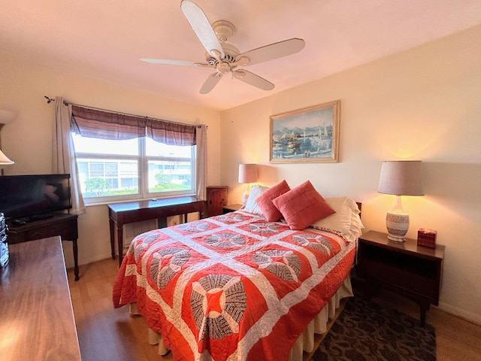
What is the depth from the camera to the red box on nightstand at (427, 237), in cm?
181.0
